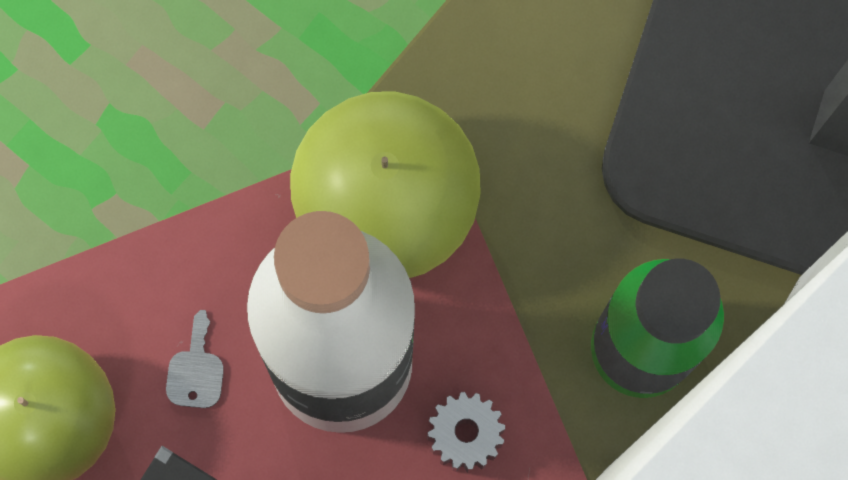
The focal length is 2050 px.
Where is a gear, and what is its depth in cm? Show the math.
Position in the image: (477, 420)
Opposite edges: (463, 466), (469, 399)
Apparent size = √((469 - 463)² + (466 - 399)²) = 67 px
Real size ≈ 2.8 cm
Depth = focal length × real size / apparent size = 2050 × 2.8 / 67 = 85.7 cm
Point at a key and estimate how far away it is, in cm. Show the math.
Position in the image: (195, 371)
Opposite edges: (191, 406), (203, 310)
Apparent size = √((203 - 191)² + (406 - 310)²) = 97 px
Real size ≈ 4.1 cm
Depth = focal length × real size / apparent size = 2050 × 4.1 / 97 = 86.6 cm
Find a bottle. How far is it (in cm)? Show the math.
Position in the image: (657, 327)
Opposite edges: (617, 287), (696, 366)
Apparent size = √((696 - 617)² + (366 - 287)²) = 112 px
Real size ≈ 4.3 cm
Depth = focal length × real size / apparent size = 2050 × 4.3 / 112 = 78.7 cm
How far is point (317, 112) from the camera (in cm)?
154.1
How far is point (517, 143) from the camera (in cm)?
89.1
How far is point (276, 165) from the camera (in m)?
1.533
